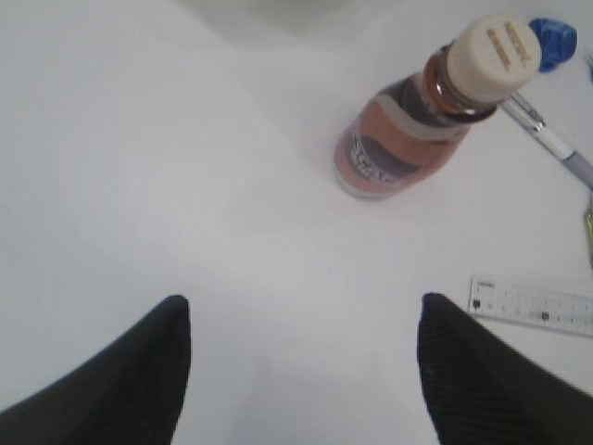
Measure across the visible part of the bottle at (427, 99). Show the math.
Actual size ≈ 3.9 cm
Endpoints: (406, 78), (464, 136)
Size in pixels = sqrt((464 - 406)^2 + (136 - 78)^2) = 82 px
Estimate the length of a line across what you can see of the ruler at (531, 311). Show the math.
Actual size ≈ 2.7 cm
Endpoints: (529, 326), (536, 288)
Size in pixels = sqrt((536 - 529)^2 + (326 - 288)^2) = 39 px
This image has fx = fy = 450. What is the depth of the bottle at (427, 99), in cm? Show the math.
Depth = focal length * actual size / size in pixels = 450 * 3.9 / 82 = 21.4 cm
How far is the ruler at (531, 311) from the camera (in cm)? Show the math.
Depth = focal length * actual size / size in pixels = 450 * 2.7 / 39 = 31.2 cm
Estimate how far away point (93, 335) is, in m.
0.282
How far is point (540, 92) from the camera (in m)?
0.366
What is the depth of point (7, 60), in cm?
30.4
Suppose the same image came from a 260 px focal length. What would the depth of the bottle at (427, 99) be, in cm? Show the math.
Depth = focal length * actual size / size in pixels = 260 * 3.9 / 82 = 12.4 cm
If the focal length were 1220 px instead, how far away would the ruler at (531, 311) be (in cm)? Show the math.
Depth = focal length * actual size / size in pixels = 1220 * 2.7 / 39 = 84.5 cm
